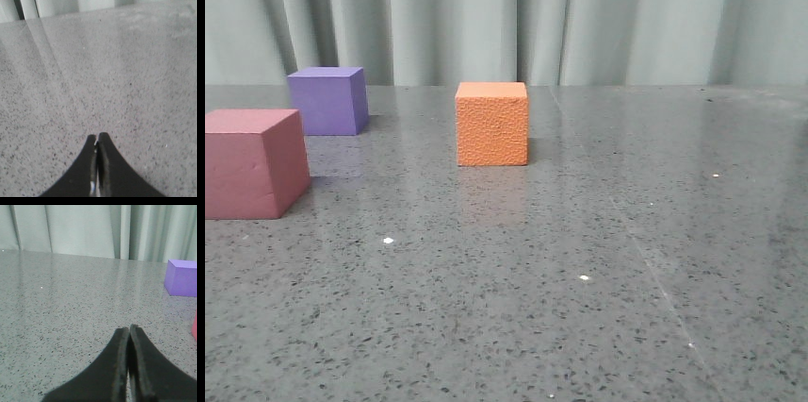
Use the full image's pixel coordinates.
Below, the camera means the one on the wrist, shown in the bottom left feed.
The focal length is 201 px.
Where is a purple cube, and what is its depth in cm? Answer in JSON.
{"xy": [184, 278], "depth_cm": 39.0}
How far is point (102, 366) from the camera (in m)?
0.07
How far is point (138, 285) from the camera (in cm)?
43.8
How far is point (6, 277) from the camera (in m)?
0.41
